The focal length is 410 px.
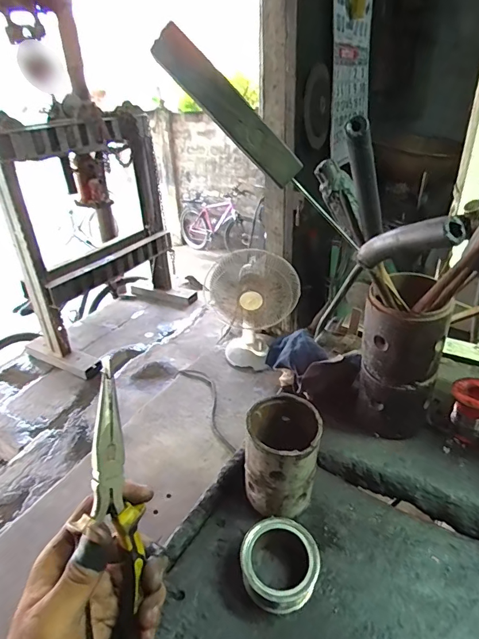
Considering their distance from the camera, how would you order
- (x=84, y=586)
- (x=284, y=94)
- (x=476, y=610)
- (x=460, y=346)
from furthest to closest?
1. (x=284, y=94)
2. (x=460, y=346)
3. (x=476, y=610)
4. (x=84, y=586)

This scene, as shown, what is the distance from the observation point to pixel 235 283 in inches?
74.50

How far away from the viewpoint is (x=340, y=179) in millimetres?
392

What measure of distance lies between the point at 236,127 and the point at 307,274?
1.73 meters

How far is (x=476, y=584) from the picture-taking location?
1.144 feet

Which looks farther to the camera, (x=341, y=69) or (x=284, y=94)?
(x=341, y=69)

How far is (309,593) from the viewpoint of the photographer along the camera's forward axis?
346mm

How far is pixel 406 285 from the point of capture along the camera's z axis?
439mm

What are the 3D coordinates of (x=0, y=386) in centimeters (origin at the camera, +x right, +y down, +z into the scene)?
(-148.1, 41.5, 253.5)

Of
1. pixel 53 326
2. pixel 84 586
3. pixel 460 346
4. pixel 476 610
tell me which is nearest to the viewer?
pixel 84 586

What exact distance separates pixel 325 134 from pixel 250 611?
6.764ft

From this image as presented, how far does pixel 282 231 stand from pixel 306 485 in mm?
1685

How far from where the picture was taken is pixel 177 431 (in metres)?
1.73

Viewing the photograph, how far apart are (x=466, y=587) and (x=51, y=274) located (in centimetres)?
237.0

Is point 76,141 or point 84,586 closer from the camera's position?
point 84,586

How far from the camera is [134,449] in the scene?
5.363 feet

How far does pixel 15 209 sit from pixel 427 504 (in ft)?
7.16

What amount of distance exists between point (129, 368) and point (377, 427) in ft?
7.46

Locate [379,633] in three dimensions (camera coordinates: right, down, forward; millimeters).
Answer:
(111, 248, 323)

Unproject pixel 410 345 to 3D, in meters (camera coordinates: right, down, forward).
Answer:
(0.166, 0.025, 0.395)

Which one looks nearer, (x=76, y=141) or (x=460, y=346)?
(x=460, y=346)

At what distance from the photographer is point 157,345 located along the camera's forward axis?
9.211 feet

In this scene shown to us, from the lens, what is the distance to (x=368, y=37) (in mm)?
2203
